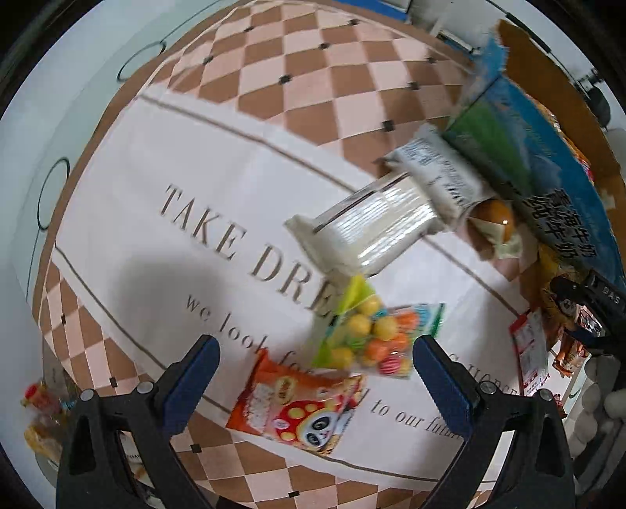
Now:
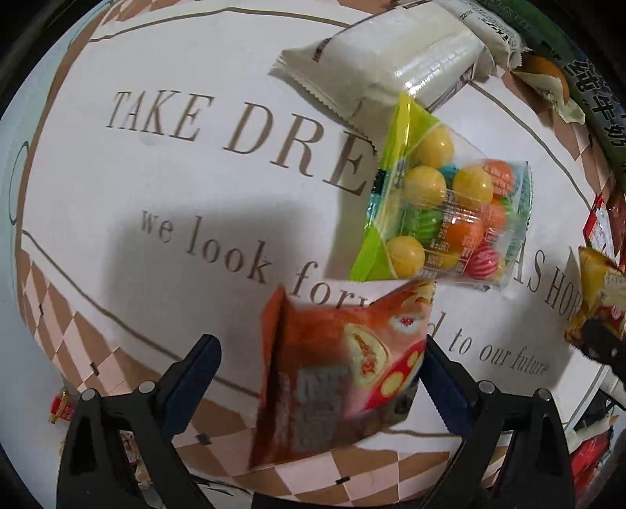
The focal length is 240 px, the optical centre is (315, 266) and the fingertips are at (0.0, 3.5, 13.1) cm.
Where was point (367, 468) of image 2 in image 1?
[312, 486]
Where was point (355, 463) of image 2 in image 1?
[303, 480]
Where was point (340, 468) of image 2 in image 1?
[292, 481]
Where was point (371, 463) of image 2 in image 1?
[315, 483]
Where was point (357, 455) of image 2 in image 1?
[305, 474]
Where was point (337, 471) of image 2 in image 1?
[290, 484]
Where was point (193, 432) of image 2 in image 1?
[189, 440]
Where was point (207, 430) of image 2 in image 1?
[200, 441]
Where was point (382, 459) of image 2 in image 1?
[323, 481]
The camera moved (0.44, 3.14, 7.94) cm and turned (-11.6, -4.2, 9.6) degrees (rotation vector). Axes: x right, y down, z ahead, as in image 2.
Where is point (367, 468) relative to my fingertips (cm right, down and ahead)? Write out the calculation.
In image 1: (312, 486)
Lens distortion: too large to triangulate
Depth by eye: about 12.2 cm
Right of the camera: about 3.7 cm
Down from the camera: about 14.2 cm
Offset = (right, down, depth) - fingertips = (3.7, 14.2, 12.2) - (0.0, 3.5, 13.1) = (3.7, 10.7, -0.9) cm
Between the fingers? no
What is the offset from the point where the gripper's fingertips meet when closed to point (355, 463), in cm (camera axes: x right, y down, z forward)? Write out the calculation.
In image 1: (303, 480)
Lens distortion: too large to triangulate
Depth by eye: about 12.1 cm
Right of the camera: about 2.7 cm
Down from the camera: about 13.4 cm
Offset = (right, down, depth) - fingertips = (2.7, 13.4, 12.1) - (0.0, 3.5, 13.1) = (2.7, 9.9, -1.0) cm
Between the fingers? no
